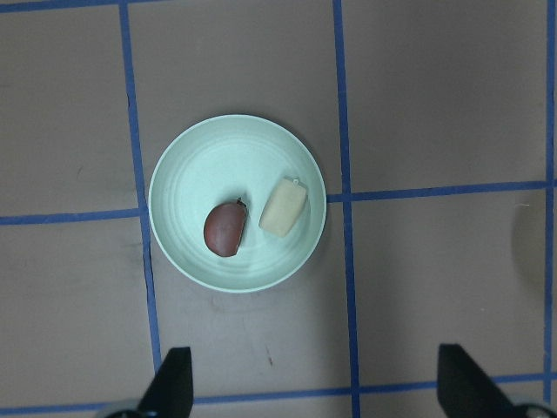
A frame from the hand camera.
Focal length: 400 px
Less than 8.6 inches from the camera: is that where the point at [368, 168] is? no
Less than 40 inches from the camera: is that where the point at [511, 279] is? yes
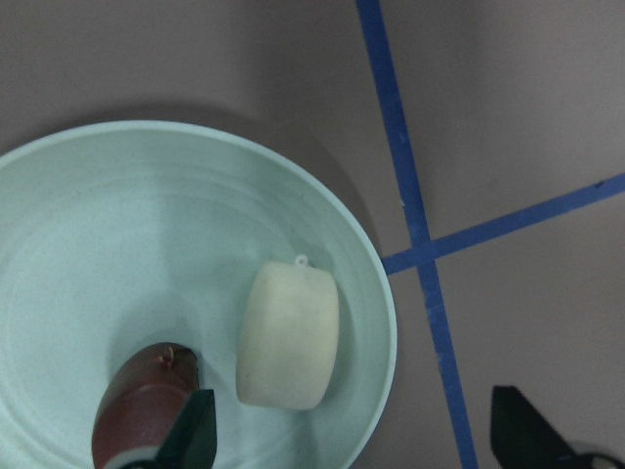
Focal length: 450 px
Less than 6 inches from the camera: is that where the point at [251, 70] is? no
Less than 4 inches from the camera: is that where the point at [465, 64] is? no
